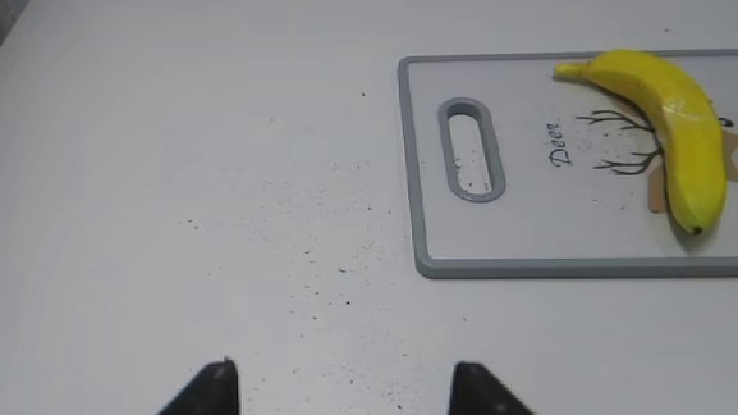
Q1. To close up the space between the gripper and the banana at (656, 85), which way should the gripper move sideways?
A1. right

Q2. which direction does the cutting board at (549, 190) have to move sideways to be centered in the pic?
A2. left

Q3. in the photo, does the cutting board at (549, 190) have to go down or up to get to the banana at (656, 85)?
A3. up

